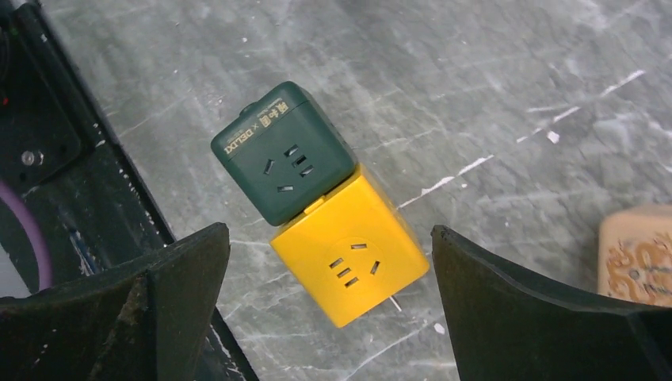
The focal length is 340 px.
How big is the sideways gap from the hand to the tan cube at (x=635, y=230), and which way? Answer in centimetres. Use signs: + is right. +15
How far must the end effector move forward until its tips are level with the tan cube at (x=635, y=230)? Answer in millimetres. 8
